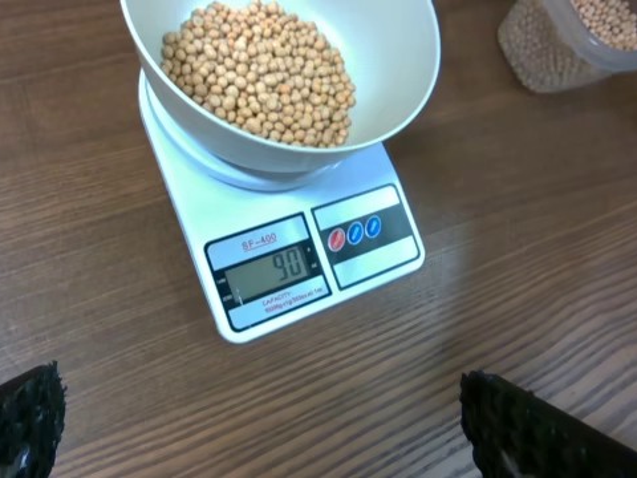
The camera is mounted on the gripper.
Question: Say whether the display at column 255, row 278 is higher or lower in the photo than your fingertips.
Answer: In the photo, the display at column 255, row 278 appears higher than the fingertips.

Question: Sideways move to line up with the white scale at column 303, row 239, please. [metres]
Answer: Should be 0.019 metres to the right.

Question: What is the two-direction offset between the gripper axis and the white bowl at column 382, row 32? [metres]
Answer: You'd move 0.068 metres to the right and 0.071 metres up.

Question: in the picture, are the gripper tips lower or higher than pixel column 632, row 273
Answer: In the picture, the gripper tips appear lower than pixel column 632, row 273.

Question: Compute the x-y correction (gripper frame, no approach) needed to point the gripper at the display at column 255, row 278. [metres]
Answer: To center the display at column 255, row 278 on the tool axis, the gripper moves 0.010 metres to the left and 0.060 metres down.

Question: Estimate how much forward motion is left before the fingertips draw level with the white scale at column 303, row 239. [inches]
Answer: 6.7 inches along the approach axis.

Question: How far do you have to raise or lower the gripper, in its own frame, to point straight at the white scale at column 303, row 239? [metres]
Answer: Move 0.045 metres down.

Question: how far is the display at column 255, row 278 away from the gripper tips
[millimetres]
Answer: Estimated at 160 millimetres.

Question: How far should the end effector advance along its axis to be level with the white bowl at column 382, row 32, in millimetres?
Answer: 221 millimetres ahead.

